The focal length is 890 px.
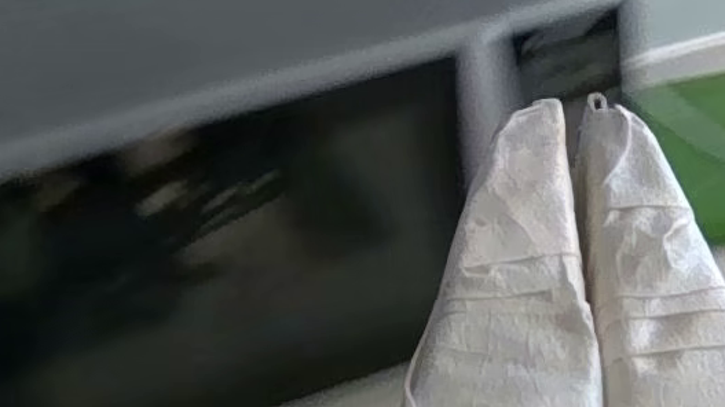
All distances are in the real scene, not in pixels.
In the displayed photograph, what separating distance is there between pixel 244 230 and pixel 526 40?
0.700 feet

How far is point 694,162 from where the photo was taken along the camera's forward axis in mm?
842

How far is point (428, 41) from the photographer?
21.53 inches

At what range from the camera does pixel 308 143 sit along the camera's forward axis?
1.829 ft

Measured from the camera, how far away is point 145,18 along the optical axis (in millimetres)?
726

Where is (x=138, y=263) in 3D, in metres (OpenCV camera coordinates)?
(-0.135, 0.036, 0.569)

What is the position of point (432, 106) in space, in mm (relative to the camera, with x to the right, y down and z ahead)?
(46, -62, 560)

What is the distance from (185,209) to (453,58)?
18.8 cm

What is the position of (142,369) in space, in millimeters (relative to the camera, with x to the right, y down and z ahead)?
(-139, 107, 602)

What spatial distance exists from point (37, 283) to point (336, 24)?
0.817 ft

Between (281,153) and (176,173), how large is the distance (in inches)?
2.45

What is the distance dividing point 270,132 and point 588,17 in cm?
21.1

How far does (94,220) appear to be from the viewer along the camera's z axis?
1.807 feet

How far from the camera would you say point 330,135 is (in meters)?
0.558

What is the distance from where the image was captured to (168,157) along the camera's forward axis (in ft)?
1.781

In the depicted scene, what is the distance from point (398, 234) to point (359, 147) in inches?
2.80

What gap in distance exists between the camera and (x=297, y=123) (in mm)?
548

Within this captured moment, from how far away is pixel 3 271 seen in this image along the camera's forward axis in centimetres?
55.4
